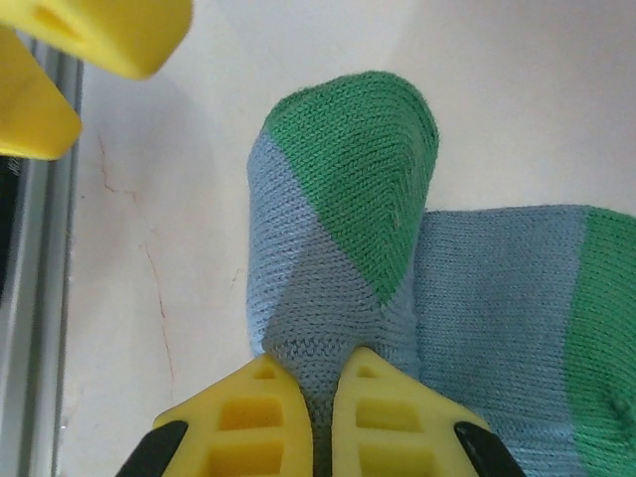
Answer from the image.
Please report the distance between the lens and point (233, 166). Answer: Approx. 15.6 centimeters
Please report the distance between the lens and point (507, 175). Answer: Approx. 11.1 centimeters
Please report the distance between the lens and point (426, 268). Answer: Approx. 11.1 centimeters
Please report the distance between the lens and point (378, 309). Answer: Approx. 9.0 centimeters
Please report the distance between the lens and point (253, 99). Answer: Approx. 16.4 centimeters
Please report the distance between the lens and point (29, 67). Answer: Approx. 11.0 centimeters
